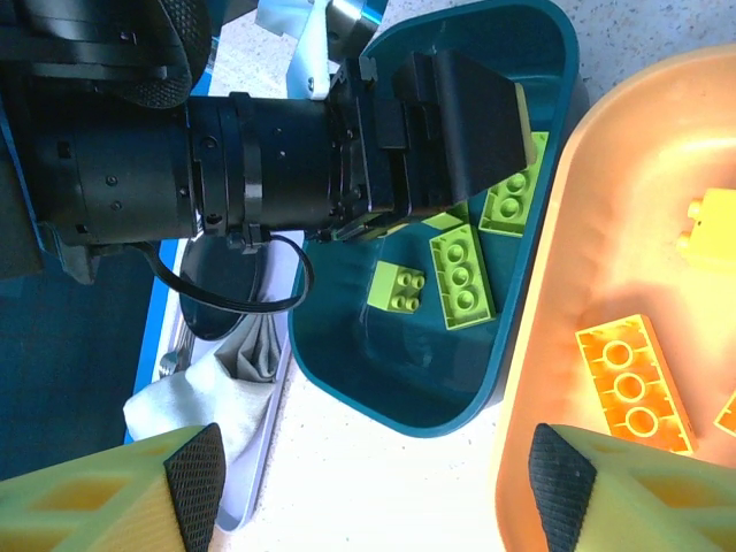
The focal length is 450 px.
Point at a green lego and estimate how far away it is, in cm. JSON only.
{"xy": [466, 299], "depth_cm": 29.1}
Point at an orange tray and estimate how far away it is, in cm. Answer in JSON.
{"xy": [645, 154], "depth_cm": 23.0}
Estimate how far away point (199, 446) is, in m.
0.081
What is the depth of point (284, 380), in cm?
41.7
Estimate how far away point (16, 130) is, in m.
0.137
